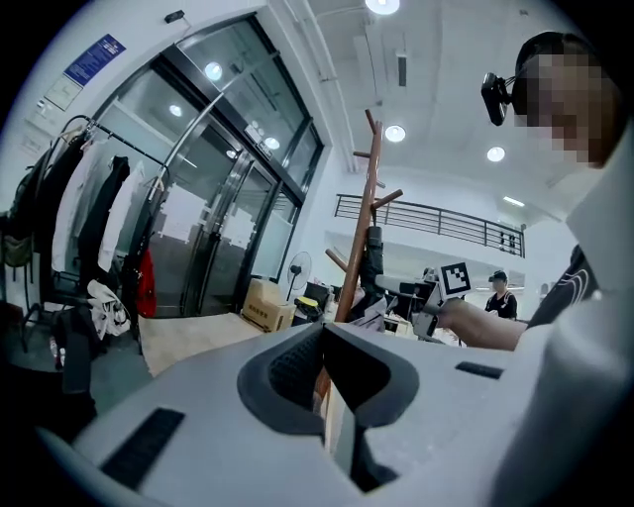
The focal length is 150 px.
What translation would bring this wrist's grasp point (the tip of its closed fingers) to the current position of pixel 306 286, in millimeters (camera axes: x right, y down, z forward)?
(-289, 732, 3182)

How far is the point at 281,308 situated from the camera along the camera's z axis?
1965mm

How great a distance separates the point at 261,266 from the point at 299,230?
1118 millimetres

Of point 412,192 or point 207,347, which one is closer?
point 207,347

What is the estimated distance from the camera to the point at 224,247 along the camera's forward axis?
73.64 inches

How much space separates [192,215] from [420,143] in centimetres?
542.8

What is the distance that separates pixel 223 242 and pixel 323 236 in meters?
2.660

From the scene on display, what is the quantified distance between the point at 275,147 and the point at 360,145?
311.0cm

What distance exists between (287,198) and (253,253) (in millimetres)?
1398

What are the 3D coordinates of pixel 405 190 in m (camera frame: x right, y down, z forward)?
(2.522, -1.789, 3.834)

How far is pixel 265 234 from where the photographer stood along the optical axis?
260.6 centimetres

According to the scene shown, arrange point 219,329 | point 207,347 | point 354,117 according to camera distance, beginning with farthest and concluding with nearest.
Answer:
point 354,117, point 219,329, point 207,347

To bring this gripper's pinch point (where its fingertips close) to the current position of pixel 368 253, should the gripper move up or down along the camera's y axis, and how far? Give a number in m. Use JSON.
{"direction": "up", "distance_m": 0.048}

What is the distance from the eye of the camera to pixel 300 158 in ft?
10.169

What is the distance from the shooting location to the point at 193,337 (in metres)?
1.182

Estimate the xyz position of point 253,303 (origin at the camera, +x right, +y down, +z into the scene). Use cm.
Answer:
(-99.4, 78.2, 207.9)

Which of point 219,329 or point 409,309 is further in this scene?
point 219,329

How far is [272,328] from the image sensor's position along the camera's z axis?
1.883 metres

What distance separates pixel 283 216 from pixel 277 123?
71.75 inches

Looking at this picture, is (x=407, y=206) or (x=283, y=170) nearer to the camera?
(x=283, y=170)

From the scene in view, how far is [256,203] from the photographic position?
2.212 meters

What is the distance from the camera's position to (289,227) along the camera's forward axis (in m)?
3.181

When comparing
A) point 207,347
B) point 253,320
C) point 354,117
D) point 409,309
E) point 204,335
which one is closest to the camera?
point 409,309

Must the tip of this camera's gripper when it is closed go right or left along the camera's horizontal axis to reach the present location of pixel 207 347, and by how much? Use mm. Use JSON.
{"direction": "left", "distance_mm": 1127}

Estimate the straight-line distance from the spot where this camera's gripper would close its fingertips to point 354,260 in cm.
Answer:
24.8

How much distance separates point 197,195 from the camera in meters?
1.374

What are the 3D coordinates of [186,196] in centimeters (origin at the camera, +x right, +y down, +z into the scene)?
(-144.4, -60.4, 126.2)
